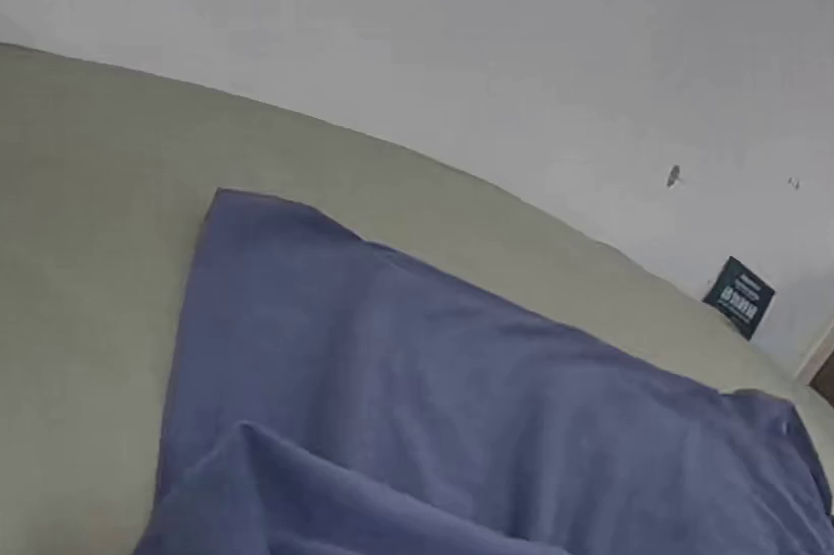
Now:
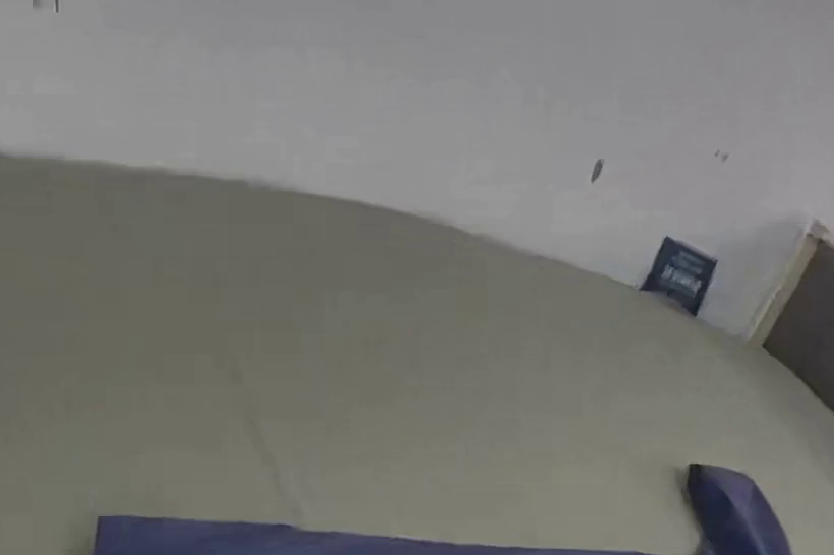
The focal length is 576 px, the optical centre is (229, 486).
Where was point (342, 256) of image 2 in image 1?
[428, 191]
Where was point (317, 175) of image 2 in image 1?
[396, 129]
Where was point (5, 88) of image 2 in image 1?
out of view
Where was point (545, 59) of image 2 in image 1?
[634, 56]
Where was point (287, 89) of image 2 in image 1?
[378, 38]
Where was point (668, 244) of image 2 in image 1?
[732, 264]
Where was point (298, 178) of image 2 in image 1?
[376, 129]
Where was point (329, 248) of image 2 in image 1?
[414, 183]
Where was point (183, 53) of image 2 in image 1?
out of view
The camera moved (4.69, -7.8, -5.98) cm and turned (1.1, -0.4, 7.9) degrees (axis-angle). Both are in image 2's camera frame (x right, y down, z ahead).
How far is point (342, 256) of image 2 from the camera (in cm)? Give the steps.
In image 1: (428, 191)
Lens distortion: too large to triangulate
Depth by eye ~ 63.1 cm
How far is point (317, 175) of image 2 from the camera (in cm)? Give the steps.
In image 1: (396, 129)
Lens distortion: too large to triangulate
Depth by eye ~ 86.7 cm
